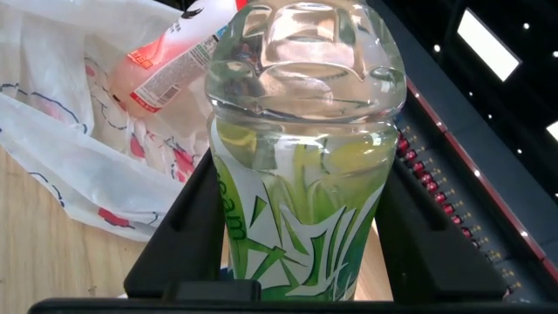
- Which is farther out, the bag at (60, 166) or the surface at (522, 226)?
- the surface at (522, 226)
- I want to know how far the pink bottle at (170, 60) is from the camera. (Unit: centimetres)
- 29.3 centimeters
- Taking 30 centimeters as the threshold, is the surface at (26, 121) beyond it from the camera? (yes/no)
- no
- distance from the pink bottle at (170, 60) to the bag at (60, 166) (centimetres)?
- 15.3 centimeters
